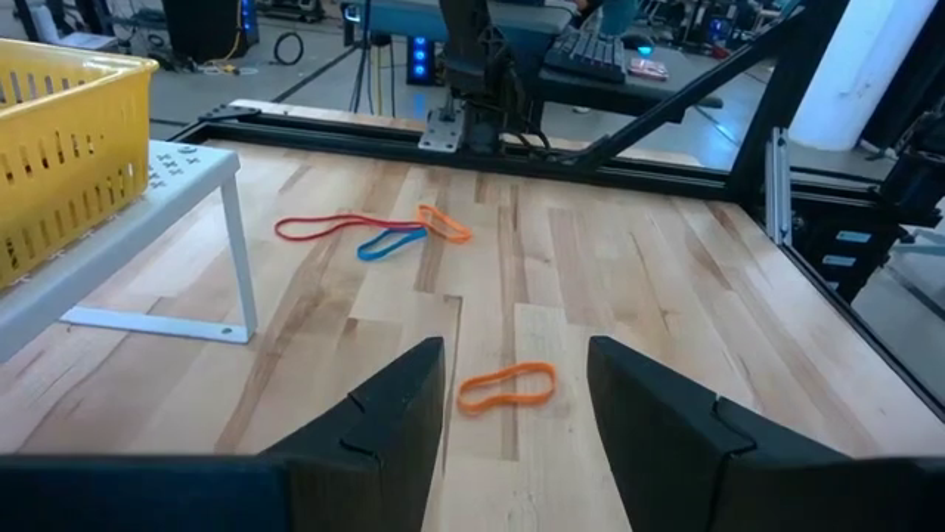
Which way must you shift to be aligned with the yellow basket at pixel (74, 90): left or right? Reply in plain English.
Looks like left.
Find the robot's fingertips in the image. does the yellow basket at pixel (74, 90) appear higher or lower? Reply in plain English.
In the image, the yellow basket at pixel (74, 90) appears higher than the robot's fingertips.
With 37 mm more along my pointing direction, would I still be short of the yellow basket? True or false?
true
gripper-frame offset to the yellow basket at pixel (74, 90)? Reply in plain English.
You'd move 150 mm to the left, 58 mm up and 79 mm forward.
